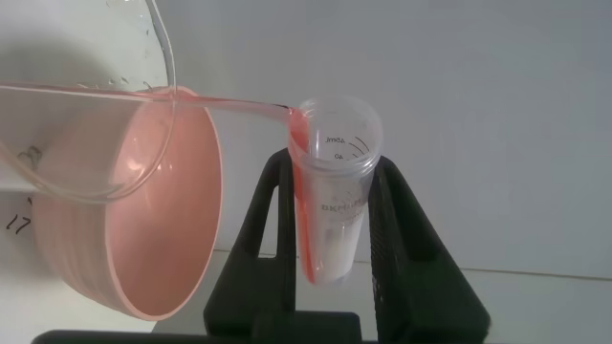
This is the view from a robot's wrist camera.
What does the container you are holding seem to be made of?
Clear plastic or glass
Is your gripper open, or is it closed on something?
It is closed on something, with the black fingers on either side of it.
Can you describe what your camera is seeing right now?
Pinkish-red liquid is streaming from a clear container on the left into a clear tube held between my black gripper fingers, with a pink cup-like container behind on a pale surface.
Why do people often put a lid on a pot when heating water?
A lid keeps the heat in, so the water boils sooner.
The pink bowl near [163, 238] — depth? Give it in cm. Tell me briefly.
I'd estimate 25.3 cm.
